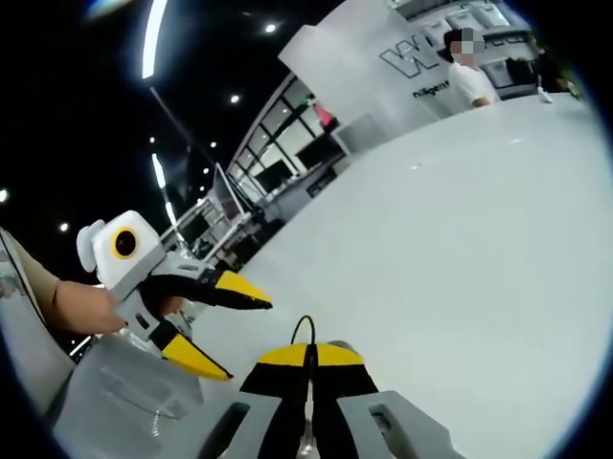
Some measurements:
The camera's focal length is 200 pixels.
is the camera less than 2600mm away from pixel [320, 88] yes
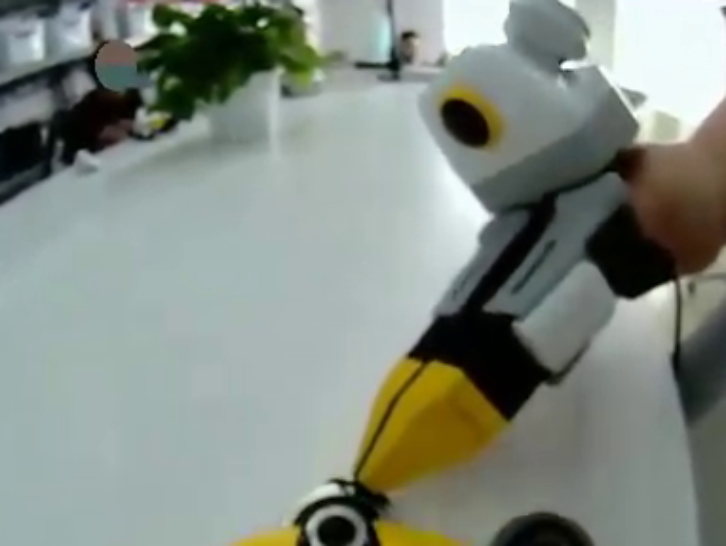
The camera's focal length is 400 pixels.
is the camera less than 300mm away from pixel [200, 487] yes
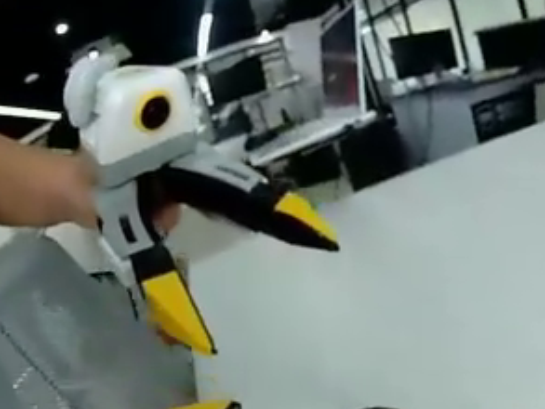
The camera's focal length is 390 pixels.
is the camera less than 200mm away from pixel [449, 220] no
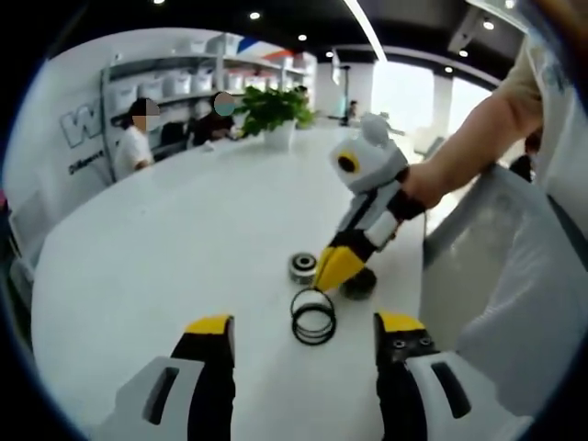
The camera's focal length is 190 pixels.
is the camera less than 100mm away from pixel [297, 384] no
